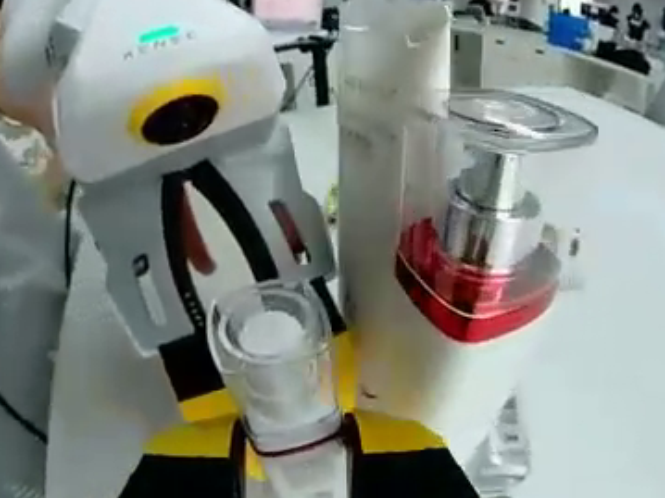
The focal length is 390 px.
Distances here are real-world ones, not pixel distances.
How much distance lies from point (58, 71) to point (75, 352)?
22.3cm

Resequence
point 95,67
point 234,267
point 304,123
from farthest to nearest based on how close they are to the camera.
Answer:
1. point 304,123
2. point 234,267
3. point 95,67

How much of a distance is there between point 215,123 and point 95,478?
0.192 meters

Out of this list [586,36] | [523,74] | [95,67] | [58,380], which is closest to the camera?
[95,67]

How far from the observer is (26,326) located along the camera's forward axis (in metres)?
0.251

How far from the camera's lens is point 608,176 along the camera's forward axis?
0.434m

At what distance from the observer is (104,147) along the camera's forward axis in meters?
0.093

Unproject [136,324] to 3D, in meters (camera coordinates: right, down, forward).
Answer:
(-0.070, 0.028, 0.128)

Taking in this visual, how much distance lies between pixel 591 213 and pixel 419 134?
14.33 inches

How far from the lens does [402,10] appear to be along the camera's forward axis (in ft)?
0.291

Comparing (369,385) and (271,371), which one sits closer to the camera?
(271,371)

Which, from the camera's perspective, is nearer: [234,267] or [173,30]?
[173,30]

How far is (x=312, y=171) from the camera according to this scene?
1.503 ft

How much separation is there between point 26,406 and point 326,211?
31.1 cm

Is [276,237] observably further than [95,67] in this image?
Yes

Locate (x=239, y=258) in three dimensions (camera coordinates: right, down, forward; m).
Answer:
(-0.076, 0.008, 0.319)

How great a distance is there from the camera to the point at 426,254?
97mm

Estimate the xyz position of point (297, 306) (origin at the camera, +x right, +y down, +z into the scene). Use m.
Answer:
(-0.009, 0.015, 0.100)

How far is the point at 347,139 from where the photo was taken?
13.5cm

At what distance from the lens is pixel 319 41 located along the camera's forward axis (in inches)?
26.74

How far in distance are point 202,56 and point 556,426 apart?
0.766 ft

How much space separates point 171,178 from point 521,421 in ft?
0.606

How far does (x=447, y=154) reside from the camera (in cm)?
9.1
